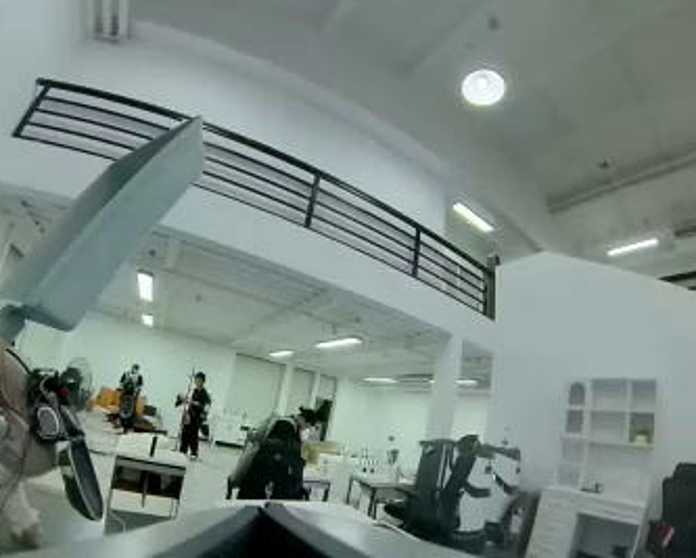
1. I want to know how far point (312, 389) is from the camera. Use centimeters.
693 cm
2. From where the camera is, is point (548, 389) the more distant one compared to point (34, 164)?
yes
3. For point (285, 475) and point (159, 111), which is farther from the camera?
point (159, 111)
